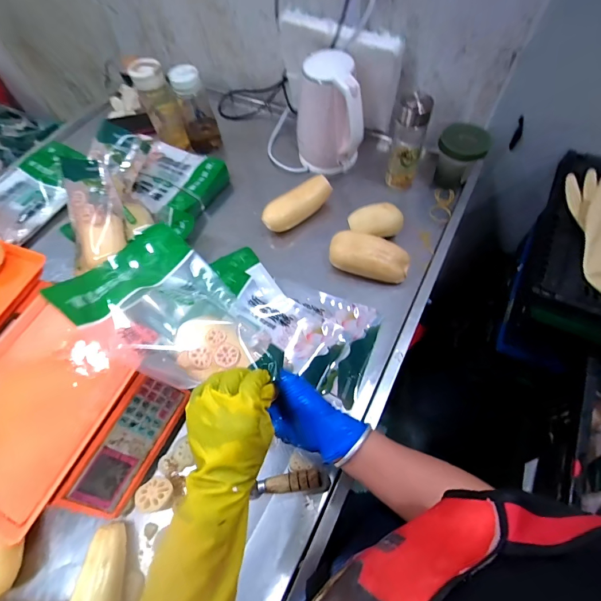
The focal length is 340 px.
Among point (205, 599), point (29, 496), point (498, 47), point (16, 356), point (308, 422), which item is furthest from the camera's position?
point (498, 47)

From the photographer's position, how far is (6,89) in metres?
1.494

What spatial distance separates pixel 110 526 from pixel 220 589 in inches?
11.93

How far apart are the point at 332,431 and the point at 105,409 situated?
0.325 meters

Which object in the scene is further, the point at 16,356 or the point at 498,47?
the point at 498,47

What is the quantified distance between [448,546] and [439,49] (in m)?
0.777

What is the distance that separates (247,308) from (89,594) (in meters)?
0.455

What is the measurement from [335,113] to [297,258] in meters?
0.298

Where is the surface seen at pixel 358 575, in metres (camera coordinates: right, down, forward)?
(0.044, 0.212, 0.264)

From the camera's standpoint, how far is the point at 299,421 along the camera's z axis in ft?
1.302

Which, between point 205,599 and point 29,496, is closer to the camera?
point 205,599

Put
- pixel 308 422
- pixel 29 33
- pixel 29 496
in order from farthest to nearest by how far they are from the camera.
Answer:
pixel 29 33 > pixel 29 496 > pixel 308 422

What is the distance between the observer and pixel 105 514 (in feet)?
1.610

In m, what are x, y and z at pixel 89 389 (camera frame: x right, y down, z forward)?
(-0.301, 0.126, 0.489)

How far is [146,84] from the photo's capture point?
74.7cm

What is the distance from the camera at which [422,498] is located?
36.9cm

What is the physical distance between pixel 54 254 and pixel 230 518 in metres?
0.766

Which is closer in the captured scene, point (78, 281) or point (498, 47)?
point (78, 281)

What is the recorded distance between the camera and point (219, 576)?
11.54 inches

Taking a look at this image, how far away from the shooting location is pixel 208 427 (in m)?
0.326

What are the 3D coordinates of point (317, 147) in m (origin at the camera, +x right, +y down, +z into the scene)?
(0.038, -0.341, 0.765)

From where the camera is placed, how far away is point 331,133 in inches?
28.59

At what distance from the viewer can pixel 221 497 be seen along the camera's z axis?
31.7 cm
